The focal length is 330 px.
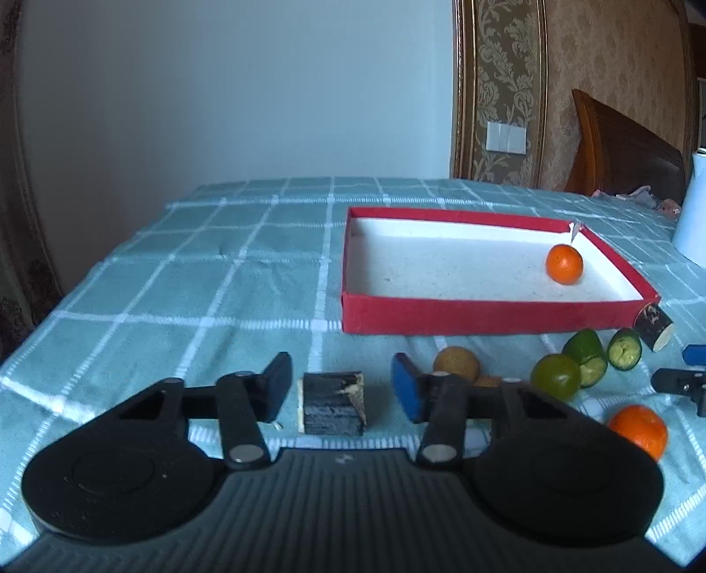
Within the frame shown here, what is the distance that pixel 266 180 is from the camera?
0.67 metres

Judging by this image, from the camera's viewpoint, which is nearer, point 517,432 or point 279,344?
point 517,432

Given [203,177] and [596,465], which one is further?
[203,177]

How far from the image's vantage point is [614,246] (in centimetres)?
39.7

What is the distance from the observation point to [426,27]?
2.332 ft

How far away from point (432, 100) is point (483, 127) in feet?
0.56

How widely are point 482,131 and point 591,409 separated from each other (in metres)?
0.89

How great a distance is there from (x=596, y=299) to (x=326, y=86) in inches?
30.50

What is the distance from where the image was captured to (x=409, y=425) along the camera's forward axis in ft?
0.55

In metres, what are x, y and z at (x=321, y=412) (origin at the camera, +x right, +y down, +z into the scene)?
(-0.010, 0.061, 0.140)

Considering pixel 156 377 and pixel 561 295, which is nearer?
pixel 156 377

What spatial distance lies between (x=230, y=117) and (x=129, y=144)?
28.3cm

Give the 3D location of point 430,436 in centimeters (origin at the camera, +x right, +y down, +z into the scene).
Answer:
(2.0, 3.6, 6.7)

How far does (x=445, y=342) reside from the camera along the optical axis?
226mm

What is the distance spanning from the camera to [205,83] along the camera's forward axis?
26.30 inches

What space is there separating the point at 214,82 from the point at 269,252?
614 mm

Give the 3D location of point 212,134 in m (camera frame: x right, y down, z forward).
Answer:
(-0.333, -0.368, 0.738)

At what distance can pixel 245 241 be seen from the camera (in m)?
0.38

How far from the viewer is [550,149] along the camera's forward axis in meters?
1.00

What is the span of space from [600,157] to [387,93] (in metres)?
0.89

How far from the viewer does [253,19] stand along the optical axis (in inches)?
24.19

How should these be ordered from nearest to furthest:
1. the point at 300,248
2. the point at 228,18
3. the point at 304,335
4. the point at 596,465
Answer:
the point at 596,465 < the point at 304,335 < the point at 300,248 < the point at 228,18

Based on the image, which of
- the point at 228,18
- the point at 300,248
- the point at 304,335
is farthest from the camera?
the point at 228,18
